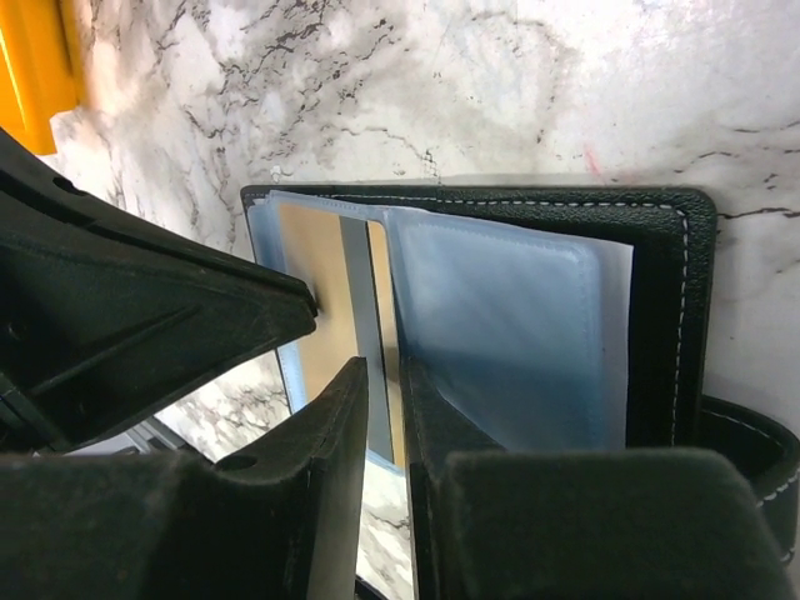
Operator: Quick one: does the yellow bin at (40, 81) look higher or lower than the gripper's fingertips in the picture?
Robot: Higher.
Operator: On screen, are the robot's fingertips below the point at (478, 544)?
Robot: No.
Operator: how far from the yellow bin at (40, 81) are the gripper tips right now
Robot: 252 mm.
